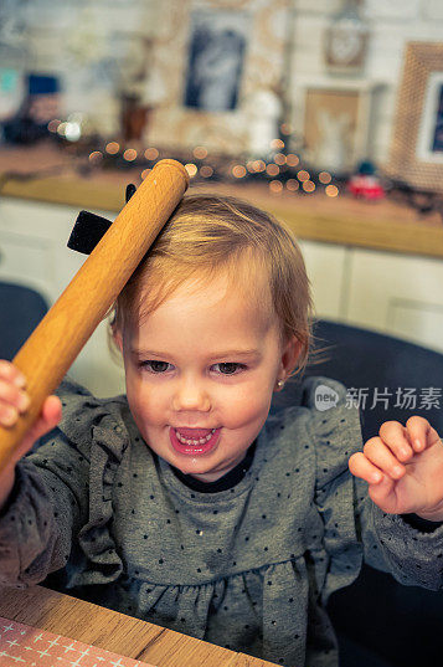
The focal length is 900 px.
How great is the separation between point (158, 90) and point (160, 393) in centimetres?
141

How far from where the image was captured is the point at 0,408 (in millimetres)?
546

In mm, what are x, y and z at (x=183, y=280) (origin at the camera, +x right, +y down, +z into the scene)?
(-35, -47, 806)

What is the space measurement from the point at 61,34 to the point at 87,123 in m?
0.37

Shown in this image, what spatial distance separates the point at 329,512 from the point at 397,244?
76 cm

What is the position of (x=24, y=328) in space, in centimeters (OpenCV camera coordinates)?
(-27, -1, 120)

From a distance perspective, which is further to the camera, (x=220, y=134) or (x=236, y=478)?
(x=220, y=134)

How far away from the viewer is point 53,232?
183 cm

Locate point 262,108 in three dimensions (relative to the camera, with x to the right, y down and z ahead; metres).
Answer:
(0.09, -0.48, 1.95)

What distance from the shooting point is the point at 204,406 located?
31.3 inches

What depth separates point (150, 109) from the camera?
2.08m

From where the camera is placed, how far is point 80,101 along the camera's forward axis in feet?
7.58

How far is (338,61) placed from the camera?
1973 mm

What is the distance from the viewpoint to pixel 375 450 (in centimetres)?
70

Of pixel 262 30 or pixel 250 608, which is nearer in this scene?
pixel 250 608

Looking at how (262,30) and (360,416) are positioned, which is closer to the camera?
(360,416)

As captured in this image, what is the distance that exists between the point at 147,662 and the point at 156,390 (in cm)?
27

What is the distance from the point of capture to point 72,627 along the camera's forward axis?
657mm

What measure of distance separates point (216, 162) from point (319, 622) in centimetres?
115

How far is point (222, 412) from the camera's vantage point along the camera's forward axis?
0.81 meters

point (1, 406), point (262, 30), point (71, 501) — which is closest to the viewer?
point (1, 406)

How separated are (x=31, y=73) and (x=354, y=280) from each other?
1.14 m

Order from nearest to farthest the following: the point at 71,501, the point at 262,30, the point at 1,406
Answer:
1. the point at 1,406
2. the point at 71,501
3. the point at 262,30
